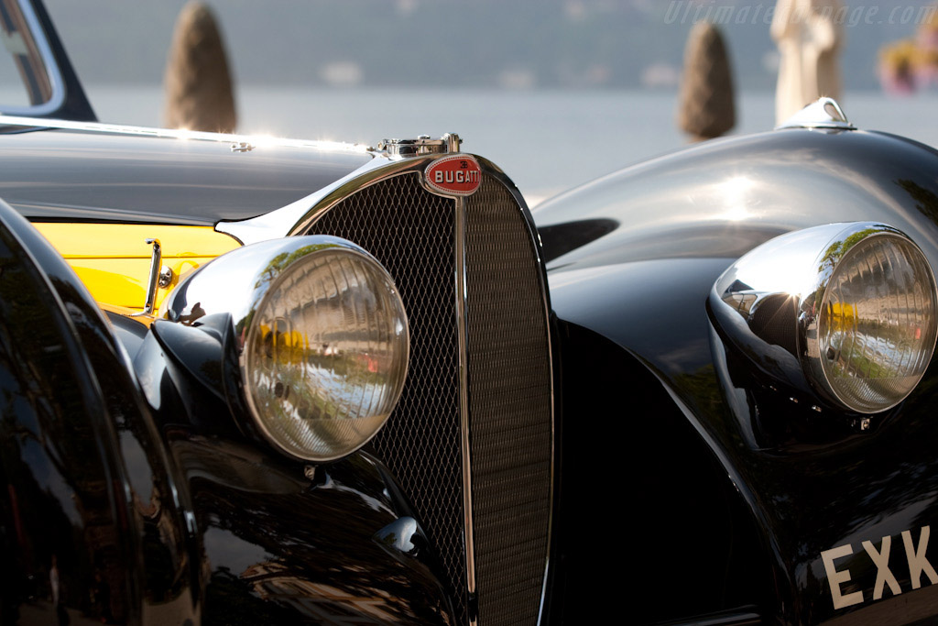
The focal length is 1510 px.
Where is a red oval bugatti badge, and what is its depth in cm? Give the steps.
Location: (454, 174)
Edge pixels: (426, 175), (481, 173)
Apparent span = √((481 - 426)² + (175 - 173)²) = 55 px
Real span ≈ 7.5 cm
Distance from the camera = focal length × real span / apparent span = 1510 × 7.5 / 55 = 205.9 cm
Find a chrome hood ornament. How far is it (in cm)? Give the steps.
Location: (819, 116)
Edge pixels: (776, 126), (845, 115)
Apparent span = √((845 - 776)² + (126 - 115)²) = 70 px
Real span ≈ 13.1 cm
Distance from the camera = focal length × real span / apparent span = 1510 × 13.1 / 70 = 282.6 cm
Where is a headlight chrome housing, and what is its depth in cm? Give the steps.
Location: (309, 340)
Edge pixels: (243, 247), (376, 432)
Apparent span = √((376 - 243)² + (432 - 247)²) = 228 px
Real span ≈ 25.6 cm
Distance from the camera = focal length × real span / apparent span = 1510 × 25.6 / 228 = 169.5 cm
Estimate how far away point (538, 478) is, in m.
2.229
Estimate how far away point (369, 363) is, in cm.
172.8
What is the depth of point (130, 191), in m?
2.186
